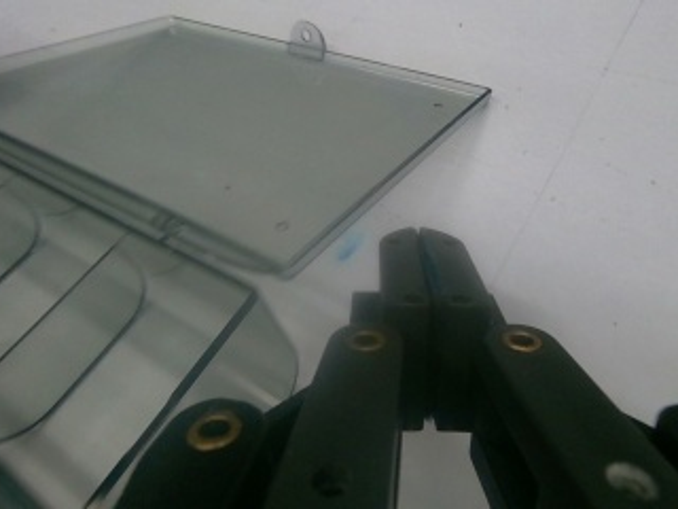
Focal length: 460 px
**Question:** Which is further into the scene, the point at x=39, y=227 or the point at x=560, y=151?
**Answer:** Of the point at x=39, y=227 and the point at x=560, y=151, the one with the larger depth is the point at x=39, y=227.

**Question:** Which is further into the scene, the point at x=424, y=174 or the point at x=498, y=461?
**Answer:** Of the point at x=424, y=174 and the point at x=498, y=461, the one with the larger depth is the point at x=424, y=174.

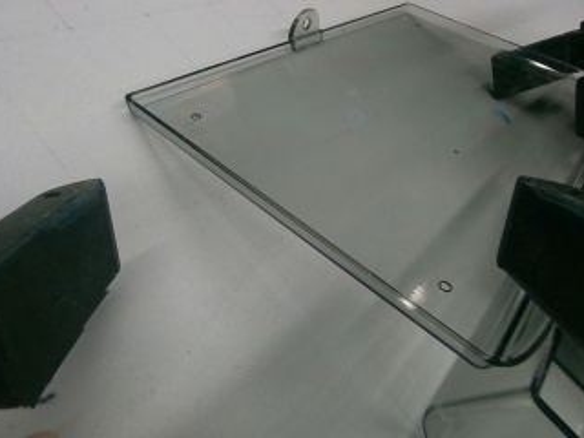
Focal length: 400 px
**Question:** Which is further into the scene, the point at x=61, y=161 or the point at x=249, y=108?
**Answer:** Of the point at x=61, y=161 and the point at x=249, y=108, the one with the larger depth is the point at x=249, y=108.

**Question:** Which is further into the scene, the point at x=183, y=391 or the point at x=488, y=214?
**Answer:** Of the point at x=183, y=391 and the point at x=488, y=214, the one with the larger depth is the point at x=488, y=214.

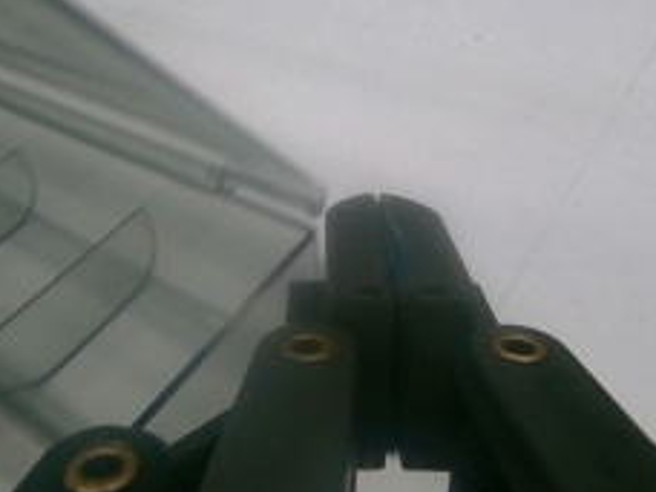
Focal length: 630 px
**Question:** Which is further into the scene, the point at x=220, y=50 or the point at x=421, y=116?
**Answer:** Of the point at x=220, y=50 and the point at x=421, y=116, the one with the larger depth is the point at x=220, y=50.

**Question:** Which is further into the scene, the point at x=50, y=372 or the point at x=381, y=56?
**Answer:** Of the point at x=50, y=372 and the point at x=381, y=56, the one with the larger depth is the point at x=381, y=56.

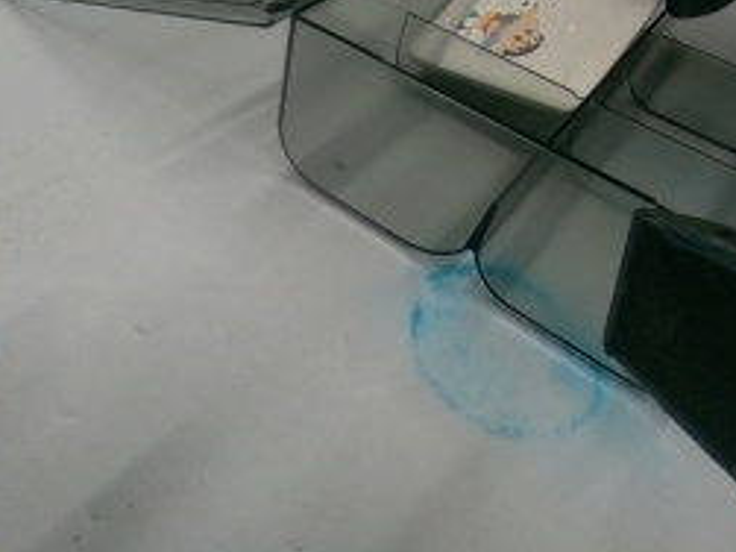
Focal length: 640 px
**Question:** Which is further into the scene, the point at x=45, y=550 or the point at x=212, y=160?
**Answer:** Of the point at x=45, y=550 and the point at x=212, y=160, the one with the larger depth is the point at x=212, y=160.

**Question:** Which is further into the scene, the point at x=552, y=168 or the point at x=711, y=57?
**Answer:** Of the point at x=552, y=168 and the point at x=711, y=57, the one with the larger depth is the point at x=711, y=57.

